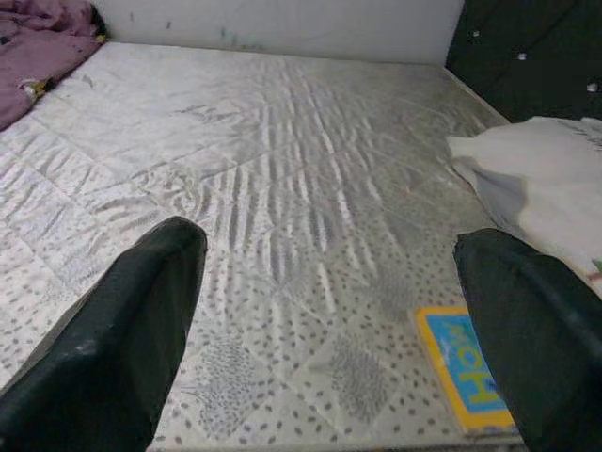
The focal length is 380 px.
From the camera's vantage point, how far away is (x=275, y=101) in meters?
1.091

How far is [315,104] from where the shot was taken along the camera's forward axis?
110.3 cm

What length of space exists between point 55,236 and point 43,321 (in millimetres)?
168

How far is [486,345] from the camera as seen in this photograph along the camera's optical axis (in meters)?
0.089

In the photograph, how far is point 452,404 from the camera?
0.446 metres

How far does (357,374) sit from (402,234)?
0.970ft

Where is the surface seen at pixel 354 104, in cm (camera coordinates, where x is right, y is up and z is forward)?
(15.4, 34.1, 112.8)

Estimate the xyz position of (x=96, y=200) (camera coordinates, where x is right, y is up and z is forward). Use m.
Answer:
(-0.366, 0.037, 0.680)

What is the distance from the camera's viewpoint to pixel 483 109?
1.204 meters

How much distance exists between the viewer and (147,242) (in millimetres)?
80

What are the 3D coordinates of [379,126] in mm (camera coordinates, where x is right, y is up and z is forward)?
(209, 253, 1030)

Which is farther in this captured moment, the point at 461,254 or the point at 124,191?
the point at 124,191

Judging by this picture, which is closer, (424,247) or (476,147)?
(424,247)

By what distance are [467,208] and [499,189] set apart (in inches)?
2.99

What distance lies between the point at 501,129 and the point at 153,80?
93.9 centimetres

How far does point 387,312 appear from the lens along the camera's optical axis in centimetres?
54.7

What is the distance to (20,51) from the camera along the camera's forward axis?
1108 millimetres

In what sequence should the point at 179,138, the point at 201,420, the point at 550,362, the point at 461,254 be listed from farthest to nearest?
the point at 179,138
the point at 201,420
the point at 461,254
the point at 550,362

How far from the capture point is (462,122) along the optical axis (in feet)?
3.652

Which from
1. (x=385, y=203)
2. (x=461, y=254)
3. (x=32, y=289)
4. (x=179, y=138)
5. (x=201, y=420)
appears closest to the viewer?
(x=461, y=254)

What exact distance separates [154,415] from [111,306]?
27mm

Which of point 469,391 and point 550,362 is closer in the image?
point 550,362

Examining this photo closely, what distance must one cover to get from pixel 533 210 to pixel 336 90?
2.457 ft
